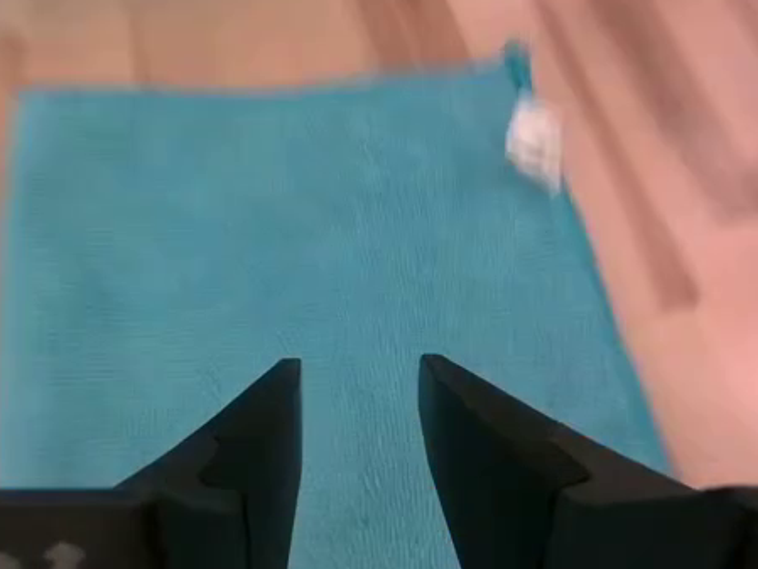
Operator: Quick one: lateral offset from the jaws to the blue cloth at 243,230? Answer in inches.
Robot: 1.3 in left
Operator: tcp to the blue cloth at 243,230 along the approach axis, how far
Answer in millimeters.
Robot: 104 mm
